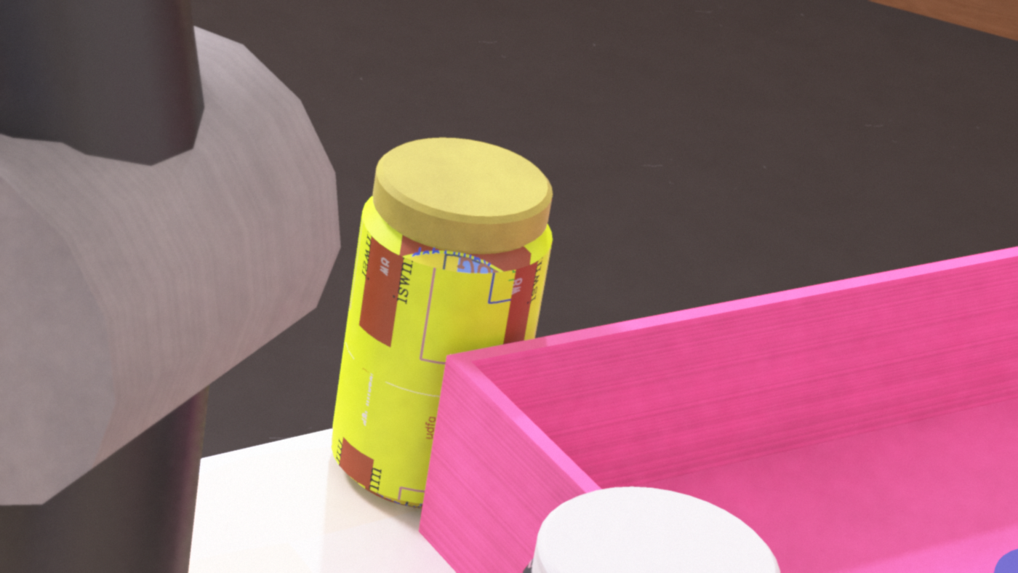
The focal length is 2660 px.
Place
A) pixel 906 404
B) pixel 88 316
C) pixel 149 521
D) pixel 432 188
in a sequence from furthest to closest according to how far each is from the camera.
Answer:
pixel 906 404
pixel 432 188
pixel 149 521
pixel 88 316

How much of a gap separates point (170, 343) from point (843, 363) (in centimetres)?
42.0

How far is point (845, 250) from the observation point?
288.9 cm

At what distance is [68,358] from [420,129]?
7.687 feet

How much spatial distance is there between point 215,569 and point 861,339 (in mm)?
274

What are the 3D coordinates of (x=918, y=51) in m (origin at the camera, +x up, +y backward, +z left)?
(0.301, -3.407, -0.525)

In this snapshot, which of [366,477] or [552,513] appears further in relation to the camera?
[366,477]

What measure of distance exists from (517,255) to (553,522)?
0.605ft

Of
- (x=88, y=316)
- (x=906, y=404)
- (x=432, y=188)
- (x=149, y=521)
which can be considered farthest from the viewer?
(x=906, y=404)

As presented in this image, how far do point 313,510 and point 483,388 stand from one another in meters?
0.09

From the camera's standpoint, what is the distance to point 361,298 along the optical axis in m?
0.95

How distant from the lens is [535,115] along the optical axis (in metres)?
3.07

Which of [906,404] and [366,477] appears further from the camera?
[906,404]

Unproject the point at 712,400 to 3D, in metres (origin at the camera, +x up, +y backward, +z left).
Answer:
(-0.043, -1.004, -0.077)

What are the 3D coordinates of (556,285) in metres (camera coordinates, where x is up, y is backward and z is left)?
(0.001, -2.723, -0.049)

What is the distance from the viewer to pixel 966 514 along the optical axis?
1.02 m

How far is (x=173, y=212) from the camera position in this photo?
2.226ft

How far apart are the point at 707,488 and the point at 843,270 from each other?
1861 millimetres

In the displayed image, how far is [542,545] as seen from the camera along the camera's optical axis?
75.4 cm

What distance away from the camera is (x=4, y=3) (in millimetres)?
652

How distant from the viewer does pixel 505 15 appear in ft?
10.86

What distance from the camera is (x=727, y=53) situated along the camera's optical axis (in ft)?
10.86
